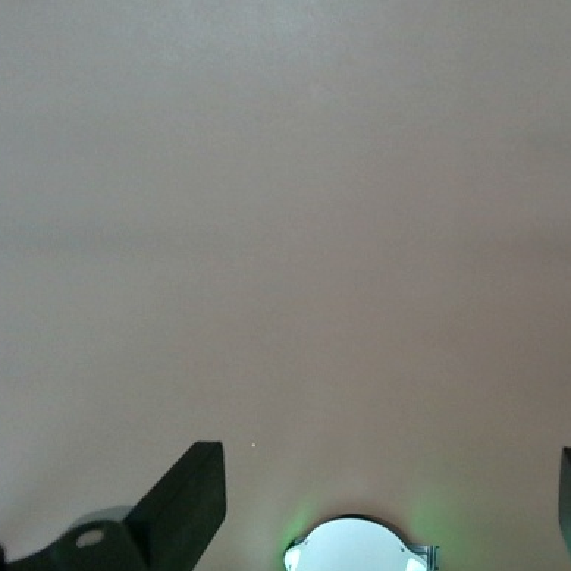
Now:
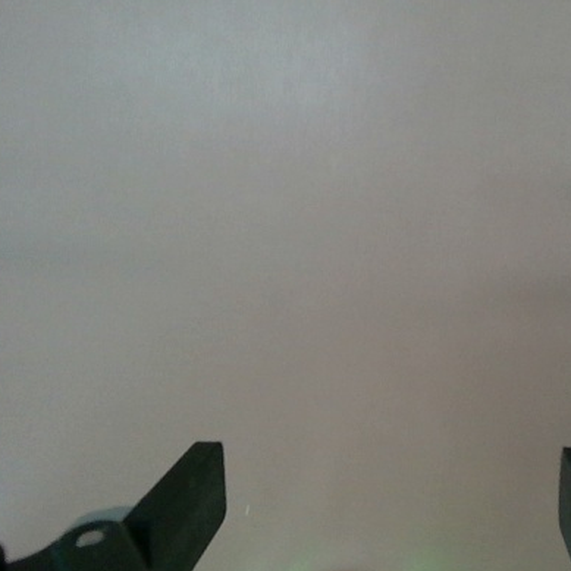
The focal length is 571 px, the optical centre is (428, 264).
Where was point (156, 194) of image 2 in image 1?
[139, 138]
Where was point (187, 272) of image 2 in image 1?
[176, 216]
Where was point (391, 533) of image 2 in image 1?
[395, 468]
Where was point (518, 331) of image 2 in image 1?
[513, 263]
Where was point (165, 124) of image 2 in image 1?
[141, 63]
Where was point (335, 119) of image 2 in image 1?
[314, 50]
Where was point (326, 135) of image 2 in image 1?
[306, 67]
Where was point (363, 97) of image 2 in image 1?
[341, 25]
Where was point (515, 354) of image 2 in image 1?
[511, 287]
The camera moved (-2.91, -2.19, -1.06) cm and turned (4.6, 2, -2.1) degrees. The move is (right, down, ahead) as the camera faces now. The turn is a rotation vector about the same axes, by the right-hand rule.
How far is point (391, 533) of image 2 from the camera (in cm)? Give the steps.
In image 1: (395, 468)
Lens distortion: small
Corrected for the turn = (395, 468) rotated by (-4.6, -2, 2.1) degrees = (365, 520)
Parallax in x = 365 - 391 = -26 px
Pixels from centre = 365 - 428 = -63 px
Depth = (focal length * move right - pixels from centre * move ahead) / parallax = (571 * (-2.91) - (-63) * (-1.06)) / (-26) = (-1661.61 - 66.78) / (-26) = -1728.39 / (-26) = 66.5 cm
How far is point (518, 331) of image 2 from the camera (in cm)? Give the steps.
In image 1: (513, 263)
Lens distortion: small
Corrected for the turn = (513, 263) rotated by (-4.6, -2, 2.1) degrees = (492, 312)
Parallax in x = 492 - 518 = -26 px
Pixels from centre = 492 - 428 = 64 px
Depth = (focal length * move right - pixels from centre * move ahead) / parallax = (571 * (-2.91) - 64 * (-1.06)) / (-26) = (-1661.61 - (-67.84)) / (-26) = -1593.77 / (-26) = 61.3 cm
